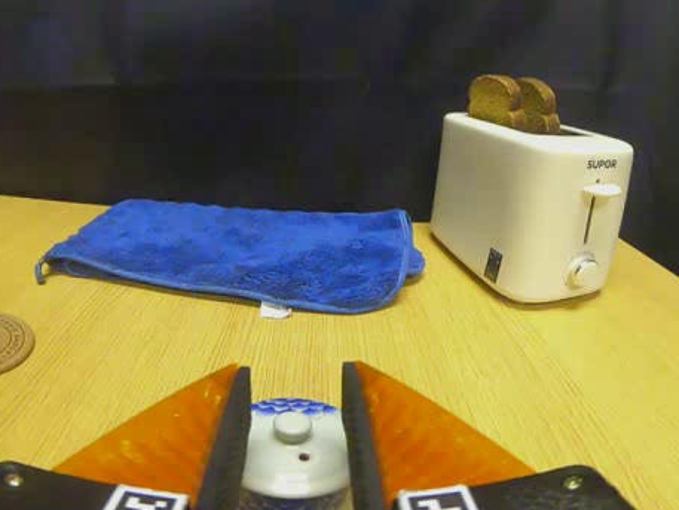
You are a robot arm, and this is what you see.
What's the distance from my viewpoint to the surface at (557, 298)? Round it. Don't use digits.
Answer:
forty centimetres
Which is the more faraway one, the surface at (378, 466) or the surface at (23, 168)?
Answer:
the surface at (23, 168)
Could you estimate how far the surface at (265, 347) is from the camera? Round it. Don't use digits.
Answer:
thirty-five centimetres
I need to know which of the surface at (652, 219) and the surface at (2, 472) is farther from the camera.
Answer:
the surface at (652, 219)
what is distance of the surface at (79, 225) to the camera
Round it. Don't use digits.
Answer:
fifty-two centimetres
